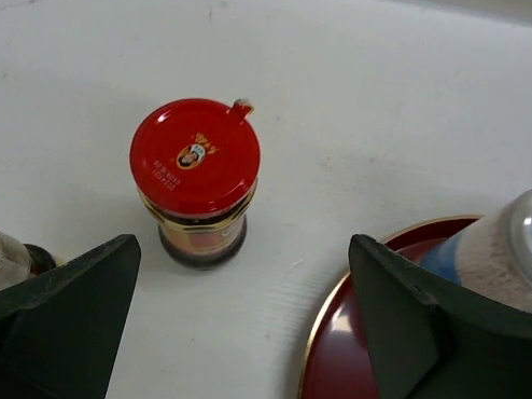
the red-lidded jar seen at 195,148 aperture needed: 5.8 cm
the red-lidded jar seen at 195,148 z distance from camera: 21.2 cm
